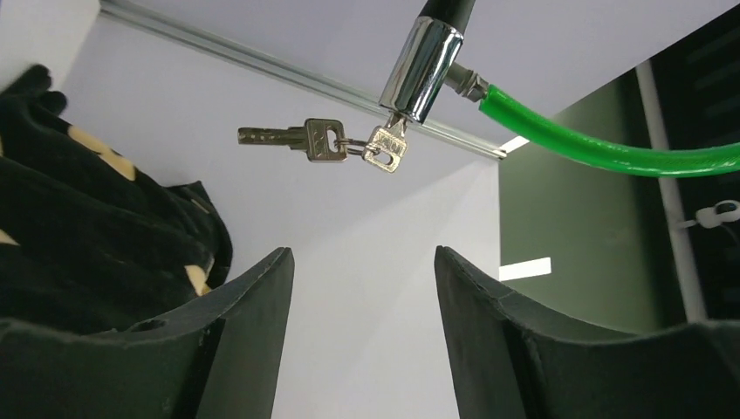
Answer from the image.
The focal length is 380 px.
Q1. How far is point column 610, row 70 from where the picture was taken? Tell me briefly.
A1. Close to 71.7 cm.

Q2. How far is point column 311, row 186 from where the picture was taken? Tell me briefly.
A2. Close to 76.3 cm.

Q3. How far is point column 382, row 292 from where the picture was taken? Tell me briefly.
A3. Close to 76.5 cm.

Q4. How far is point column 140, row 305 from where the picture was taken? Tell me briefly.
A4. Close to 41.1 cm.

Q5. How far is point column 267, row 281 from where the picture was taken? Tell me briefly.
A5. Close to 10.9 cm.

